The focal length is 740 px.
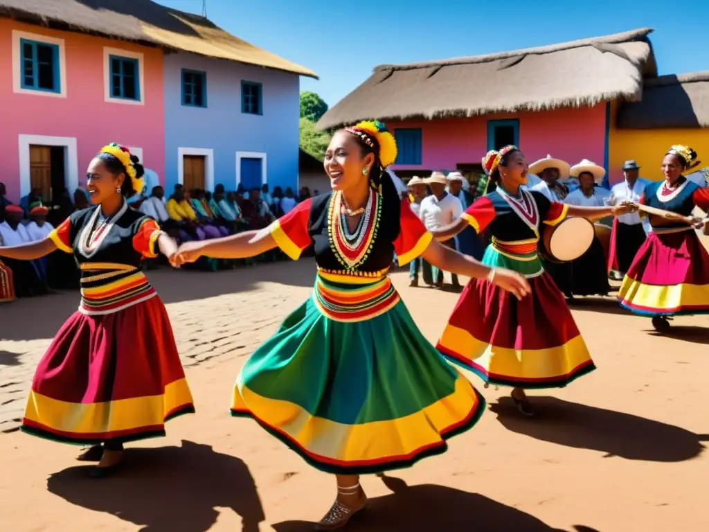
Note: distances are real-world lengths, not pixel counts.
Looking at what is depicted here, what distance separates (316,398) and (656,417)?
3025mm

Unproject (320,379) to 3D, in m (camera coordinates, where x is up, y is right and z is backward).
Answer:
(-0.54, -0.16, -3.51)

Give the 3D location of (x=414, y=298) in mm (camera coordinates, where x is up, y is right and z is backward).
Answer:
(-496, 903, -11180)

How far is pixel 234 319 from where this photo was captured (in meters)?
9.25

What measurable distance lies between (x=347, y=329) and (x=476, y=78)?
865 inches

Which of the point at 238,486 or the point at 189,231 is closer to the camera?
the point at 238,486

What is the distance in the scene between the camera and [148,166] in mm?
19141

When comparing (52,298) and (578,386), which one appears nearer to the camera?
(578,386)

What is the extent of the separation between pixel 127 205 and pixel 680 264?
233 inches

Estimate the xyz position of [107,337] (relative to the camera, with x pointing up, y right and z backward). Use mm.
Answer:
(-405, -1396, -4195)

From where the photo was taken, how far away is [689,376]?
6.43m

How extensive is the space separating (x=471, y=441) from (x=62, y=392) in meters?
2.53

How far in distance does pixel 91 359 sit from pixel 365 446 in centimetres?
177

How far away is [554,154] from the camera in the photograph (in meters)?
22.1

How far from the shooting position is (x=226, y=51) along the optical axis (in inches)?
811

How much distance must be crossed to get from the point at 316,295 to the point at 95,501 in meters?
1.61

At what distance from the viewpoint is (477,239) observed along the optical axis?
13695 mm

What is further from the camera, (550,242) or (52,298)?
(52,298)

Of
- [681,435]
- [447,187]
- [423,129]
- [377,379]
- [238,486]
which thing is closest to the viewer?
[377,379]

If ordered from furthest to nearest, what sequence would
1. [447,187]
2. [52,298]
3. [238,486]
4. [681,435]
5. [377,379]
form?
[447,187] > [52,298] > [681,435] > [238,486] > [377,379]

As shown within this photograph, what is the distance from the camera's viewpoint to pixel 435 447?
3510mm

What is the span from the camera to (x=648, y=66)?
23.6 metres

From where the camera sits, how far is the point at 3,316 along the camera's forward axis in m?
9.43
